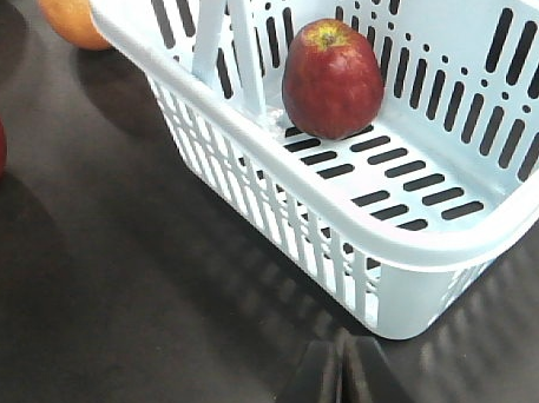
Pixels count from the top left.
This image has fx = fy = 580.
Compared to 2 inches, is the red apple seen at (333,87) wider? -> yes
Say the depth of the basket seen at (516,76). (Unit: inches) Leave out the unit. -> 14
please estimate depth for the red apple seen at (333,87)
(Unit: inches) Leave out the unit. -> 16
